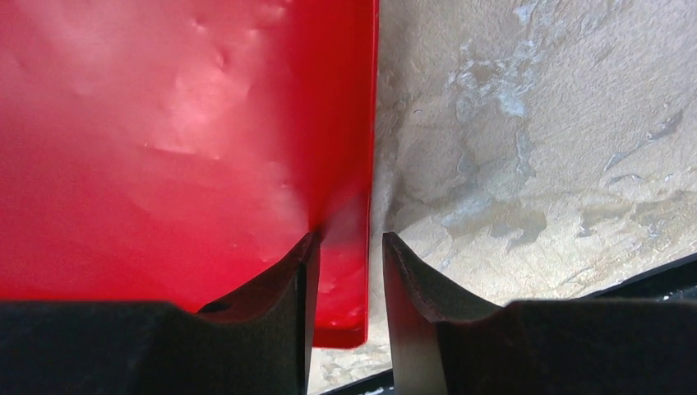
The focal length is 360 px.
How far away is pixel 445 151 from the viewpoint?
125 mm

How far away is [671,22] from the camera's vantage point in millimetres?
94

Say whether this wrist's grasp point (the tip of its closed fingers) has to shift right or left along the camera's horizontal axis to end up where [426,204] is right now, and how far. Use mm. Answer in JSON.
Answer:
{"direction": "right", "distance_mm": 30}

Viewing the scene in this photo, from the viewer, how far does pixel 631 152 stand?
0.120 m

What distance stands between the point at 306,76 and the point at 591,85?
0.086 m

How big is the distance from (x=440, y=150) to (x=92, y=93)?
4.67 inches

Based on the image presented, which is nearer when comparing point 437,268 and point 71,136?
point 71,136

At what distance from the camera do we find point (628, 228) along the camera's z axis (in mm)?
142

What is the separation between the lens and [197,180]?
138mm

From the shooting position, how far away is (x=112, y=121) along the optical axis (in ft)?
0.405

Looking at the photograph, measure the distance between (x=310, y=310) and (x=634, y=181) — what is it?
12.3cm

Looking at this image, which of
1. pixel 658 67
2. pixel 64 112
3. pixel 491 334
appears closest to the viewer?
pixel 491 334

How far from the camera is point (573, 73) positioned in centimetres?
10.4

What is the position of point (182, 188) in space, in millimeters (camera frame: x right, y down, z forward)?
(-69, -6, 141)

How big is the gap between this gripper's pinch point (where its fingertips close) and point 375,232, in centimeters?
1.1

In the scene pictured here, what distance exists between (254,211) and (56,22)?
8.5 cm

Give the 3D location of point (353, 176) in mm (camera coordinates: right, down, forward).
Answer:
(0, -10, 133)

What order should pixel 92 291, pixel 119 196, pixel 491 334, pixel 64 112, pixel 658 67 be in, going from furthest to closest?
pixel 92 291, pixel 119 196, pixel 64 112, pixel 658 67, pixel 491 334

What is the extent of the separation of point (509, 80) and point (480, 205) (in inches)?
1.97

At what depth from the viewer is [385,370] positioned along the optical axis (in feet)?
0.789

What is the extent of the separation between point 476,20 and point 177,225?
0.139 meters

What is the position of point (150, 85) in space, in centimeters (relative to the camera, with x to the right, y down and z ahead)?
(-6.6, -3.8, 11.4)

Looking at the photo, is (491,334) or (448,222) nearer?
(491,334)

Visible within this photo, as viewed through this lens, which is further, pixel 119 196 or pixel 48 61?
pixel 119 196

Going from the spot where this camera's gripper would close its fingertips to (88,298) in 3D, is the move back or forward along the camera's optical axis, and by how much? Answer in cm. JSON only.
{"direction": "forward", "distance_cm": 4.8}

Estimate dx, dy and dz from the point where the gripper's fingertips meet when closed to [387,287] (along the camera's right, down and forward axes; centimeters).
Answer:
(1.3, 1.5, -2.3)

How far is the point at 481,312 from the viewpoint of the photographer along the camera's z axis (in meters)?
0.071
